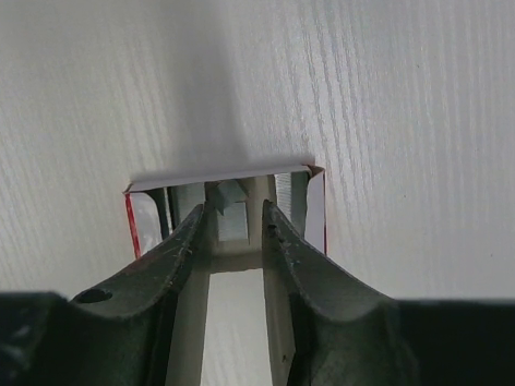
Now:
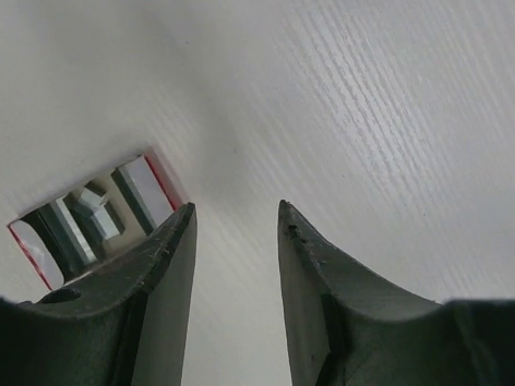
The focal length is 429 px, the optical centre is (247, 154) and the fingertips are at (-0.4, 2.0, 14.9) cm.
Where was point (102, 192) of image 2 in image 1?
[245, 191]
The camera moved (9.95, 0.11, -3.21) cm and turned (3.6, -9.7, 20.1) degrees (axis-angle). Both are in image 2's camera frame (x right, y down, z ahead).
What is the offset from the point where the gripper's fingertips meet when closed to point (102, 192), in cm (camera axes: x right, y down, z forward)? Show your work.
Match in image 1: (245, 191)
Lens distortion: small
With the camera's turn undone = (245, 191) rotated by (-3.6, 9.7, -20.1) degrees = (335, 204)
Disparity in x = 335 − 102 = 233 px
Pixels from centre = 335 − 247 = 88 px
Depth = (focal length × move right − pixels from centre × move ahead) ÷ disparity = (429 × 9.95 − 88 × (-3.21)) ÷ 233 = (4268.55 − (-282.48)) ÷ 233 = 4551.03 ÷ 233 = 19.5 cm
Right of the camera = (x − centre x) × depth ÷ focal length = (102 − 247) × 19.5 ÷ 429 = -6.6 cm
Down from the camera = (y − centre y) × depth ÷ focal length = (192 − 154) × 19.5 ÷ 429 = 1.7 cm
Offset = (right, down, depth) − fingertips = (-6.6, 1.7, 19.5) − (-0.4, 2.0, 14.9) = (-6.2, -0.3, 4.6) cm
Between the fingers? no
